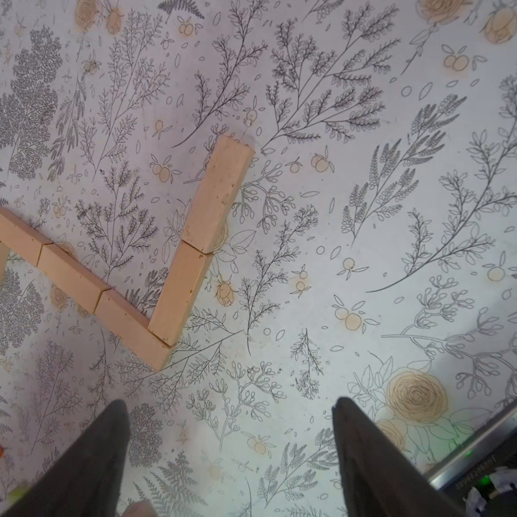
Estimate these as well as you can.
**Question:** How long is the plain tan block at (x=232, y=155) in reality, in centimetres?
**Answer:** Around 9 cm

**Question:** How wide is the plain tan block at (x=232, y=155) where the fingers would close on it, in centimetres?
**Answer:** Around 3 cm

